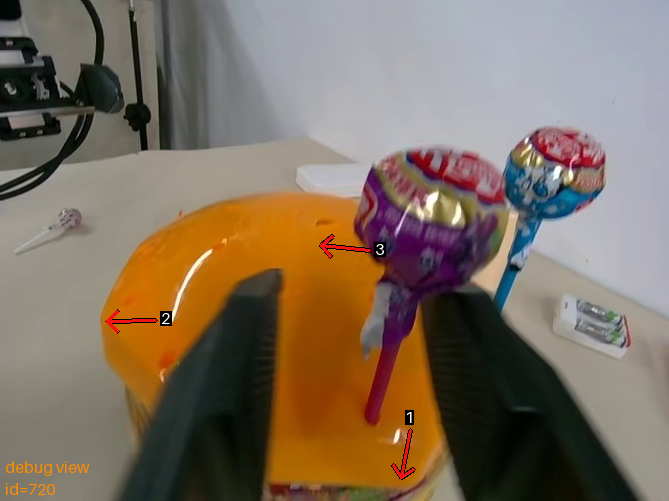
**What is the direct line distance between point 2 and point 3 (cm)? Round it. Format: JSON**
{"estimate_cm": 8}

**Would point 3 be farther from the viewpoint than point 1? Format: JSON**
{"estimate": true}

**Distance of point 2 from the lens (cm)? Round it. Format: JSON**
{"estimate_cm": 14}

